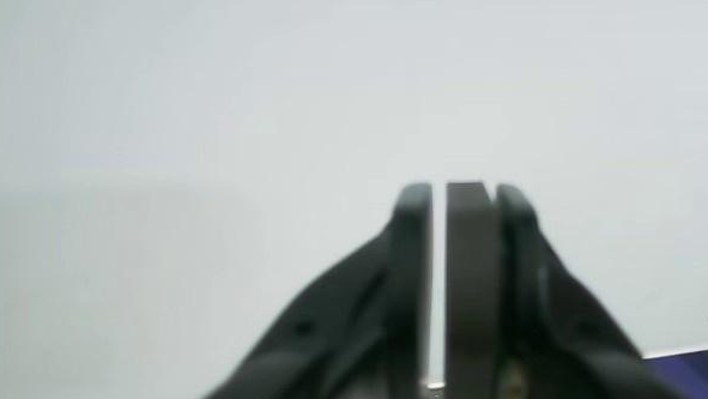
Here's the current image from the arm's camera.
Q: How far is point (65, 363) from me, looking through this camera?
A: 15.8 centimeters from the camera.
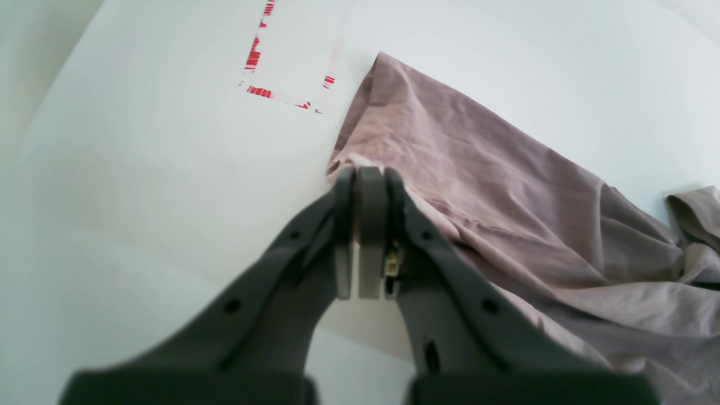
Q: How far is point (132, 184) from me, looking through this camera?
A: 24.3 centimeters from the camera.
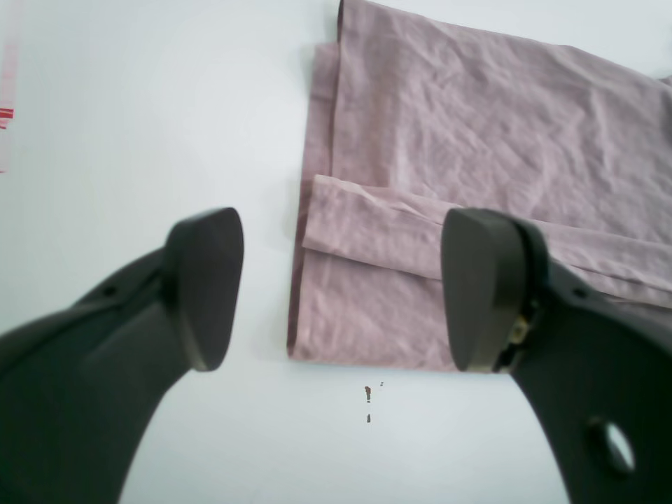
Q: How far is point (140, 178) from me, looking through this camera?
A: 26.0 centimeters from the camera.
